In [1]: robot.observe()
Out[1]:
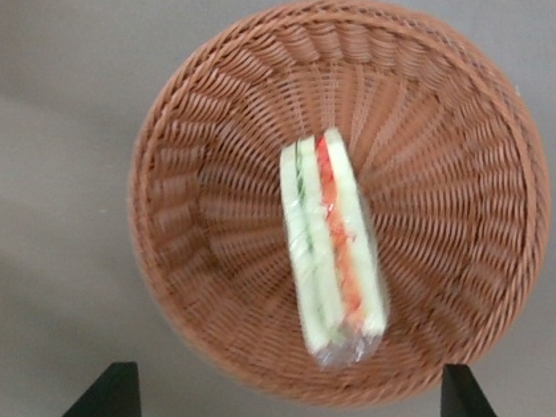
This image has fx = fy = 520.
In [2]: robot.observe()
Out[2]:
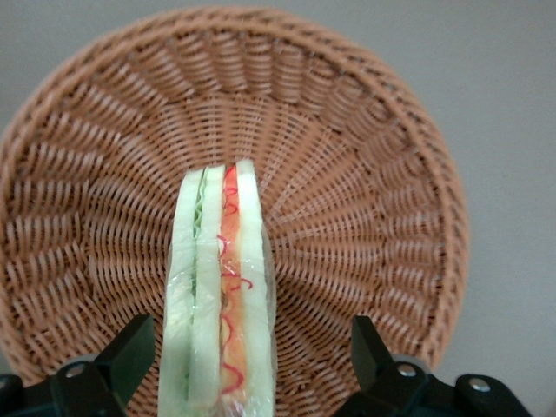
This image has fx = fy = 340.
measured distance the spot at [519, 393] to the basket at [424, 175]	22 centimeters.
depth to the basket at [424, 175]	21 centimeters.
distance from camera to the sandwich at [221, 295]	16 centimeters.
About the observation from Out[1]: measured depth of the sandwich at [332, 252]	31 centimeters.
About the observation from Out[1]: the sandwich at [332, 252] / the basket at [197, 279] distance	14 centimeters.
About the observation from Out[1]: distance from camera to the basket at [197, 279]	41 centimeters.
